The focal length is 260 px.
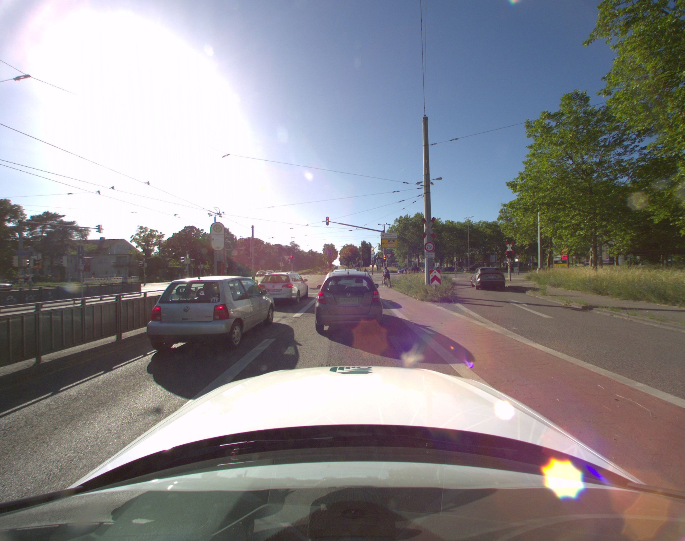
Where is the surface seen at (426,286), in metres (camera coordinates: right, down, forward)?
(4.49, 0.96, 14.55)

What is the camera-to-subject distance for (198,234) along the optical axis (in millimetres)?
67444

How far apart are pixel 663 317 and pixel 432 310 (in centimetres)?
611

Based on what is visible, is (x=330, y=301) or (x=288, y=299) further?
(x=288, y=299)

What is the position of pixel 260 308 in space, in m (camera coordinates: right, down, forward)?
(-2.19, 0.98, 6.45)

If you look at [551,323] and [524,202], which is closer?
[551,323]

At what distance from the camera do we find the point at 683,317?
7.00m

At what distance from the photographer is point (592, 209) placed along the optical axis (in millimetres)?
18049

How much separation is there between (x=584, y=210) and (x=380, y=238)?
17.8 meters

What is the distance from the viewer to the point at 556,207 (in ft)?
68.9

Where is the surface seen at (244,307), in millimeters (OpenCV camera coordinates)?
(-2102, 773, 5218)

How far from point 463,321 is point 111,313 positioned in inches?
341

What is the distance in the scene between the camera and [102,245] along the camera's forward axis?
76883 millimetres

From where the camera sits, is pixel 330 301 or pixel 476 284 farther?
pixel 476 284

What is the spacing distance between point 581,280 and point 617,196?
9.22 meters

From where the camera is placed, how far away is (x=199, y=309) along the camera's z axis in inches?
190

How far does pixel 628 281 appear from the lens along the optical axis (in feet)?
35.0

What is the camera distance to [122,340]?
5464 mm

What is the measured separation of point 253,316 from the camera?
5.82 meters

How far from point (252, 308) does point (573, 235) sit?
25890mm

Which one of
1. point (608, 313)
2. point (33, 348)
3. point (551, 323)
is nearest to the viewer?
point (33, 348)

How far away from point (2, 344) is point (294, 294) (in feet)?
26.4

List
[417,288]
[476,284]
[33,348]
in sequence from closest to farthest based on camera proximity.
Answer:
[33,348]
[417,288]
[476,284]
